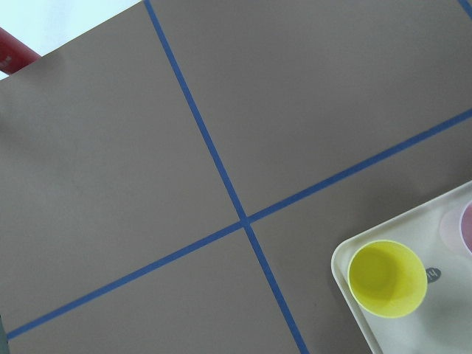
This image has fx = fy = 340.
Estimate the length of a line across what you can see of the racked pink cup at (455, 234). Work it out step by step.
Physical size ≈ 5.4 cm
Opposite edges: (455, 207), (455, 253)
Size in the image = 253 - 207 = 46 px
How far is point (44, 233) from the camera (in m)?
0.52
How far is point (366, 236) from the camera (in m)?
0.43
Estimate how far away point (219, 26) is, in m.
0.53
